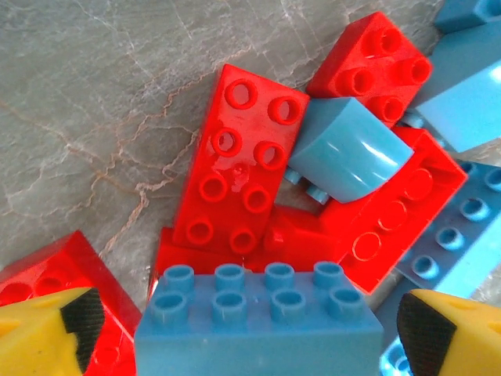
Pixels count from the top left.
[request] Distance from the end of the fingers to the light blue eight-stud brick, please. Report lengths in millimetres. Roughly is fine.
[reply] Close to 11 mm.
